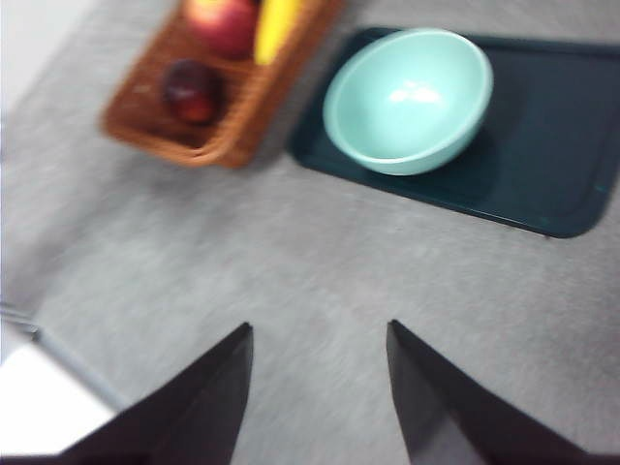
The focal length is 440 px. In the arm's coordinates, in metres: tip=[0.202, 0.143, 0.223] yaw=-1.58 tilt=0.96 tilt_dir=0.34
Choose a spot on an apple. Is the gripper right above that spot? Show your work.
Apple: pixel (224, 20)
Where the gripper would land: (452, 415)
Error right in the image: about -0.162 m
Error up in the image: about 0.372 m
Image right, in the arm's axes = (cos(yaw), sin(yaw)) = (cos(-1.58), sin(-1.58)) = (-0.009, -1.000)
Image up, in the arm's axes = (-sin(yaw), cos(yaw)) = (1.000, -0.009)
Move = error right * image right + error up * image up = -0.162 * (-0.009, -1.000) + 0.372 * (1.000, -0.009) = (0.373, 0.159) m
Target = tip + move = (0.202, 0.143) + (0.373, 0.159) = (0.575, 0.302) m
Distance to move = sqrt(0.373^2 + 0.159^2) = 0.405 m
Lined up (within 0.02 m)? 0.405 >= 0.02, so no
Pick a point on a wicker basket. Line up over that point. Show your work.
Wicker basket: pixel (232, 137)
Where the gripper would land: (452, 415)
Error right in the image: about -0.145 m
Error up in the image: about 0.224 m
Image right, in the arm's axes = (cos(yaw), sin(yaw)) = (cos(-1.58), sin(-1.58)) = (-0.009, -1.000)
Image up, in the arm's axes = (-sin(yaw), cos(yaw)) = (1.000, -0.009)
Move = error right * image right + error up * image up = -0.145 * (-0.009, -1.000) + 0.224 * (1.000, -0.009) = (0.225, 0.143) m
Target = tip + move = (0.202, 0.143) + (0.225, 0.143) = (0.427, 0.286) m
Distance to move = sqrt(0.225^2 + 0.143^2) = 0.267 m
Already lined up (within 0.02 m)? 0.267 >= 0.02, so no
